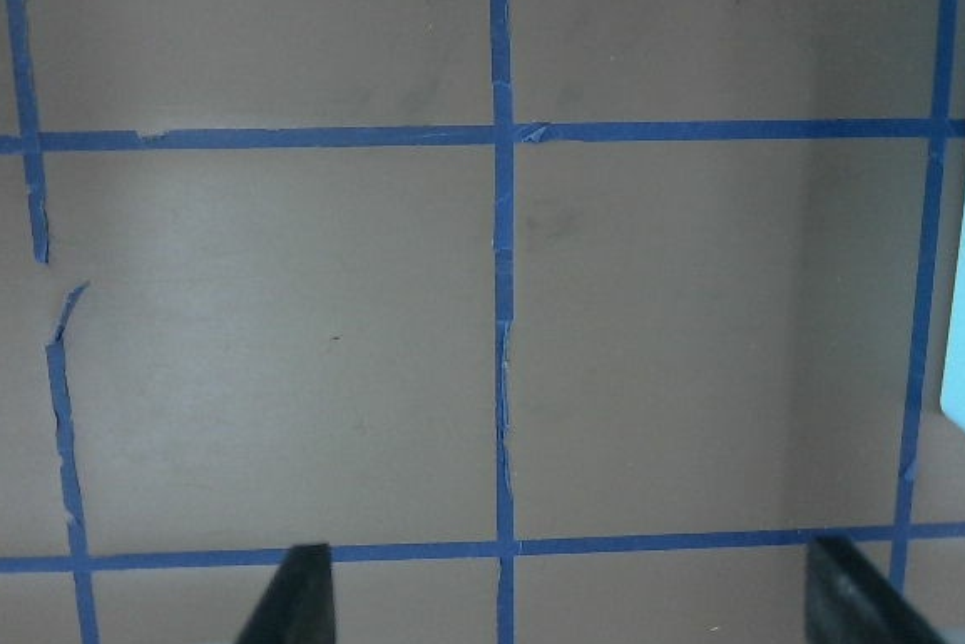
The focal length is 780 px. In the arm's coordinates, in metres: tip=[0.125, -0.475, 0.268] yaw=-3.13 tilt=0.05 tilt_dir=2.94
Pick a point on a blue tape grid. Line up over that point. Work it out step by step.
Blue tape grid: at (940, 126)
Where the gripper would land: (506, 320)
Error right in the picture ≈ 0.238 m
Error up in the picture ≈ 0.101 m
Picture right, in the arm's axes = (cos(yaw), sin(yaw)) = (cos(-3.13), sin(-3.13)) = (-1.000, -0.012)
Picture up, in the arm's axes = (-sin(yaw), cos(yaw)) = (0.012, -1.000)
Move = error right * picture right + error up * picture up = 0.238 * (-1.000, -0.012) + 0.101 * (0.012, -1.000) = (-0.237, -0.104) m
New position = tip + move = (0.125, -0.475) + (-0.237, -0.104) = (-0.112, -0.579) m
Distance to move = sqrt((-0.237)^2 + (-0.104)^2) = 0.259 m
Lined up before the move (within 0.02 m)? 0.259 >= 0.02, so no
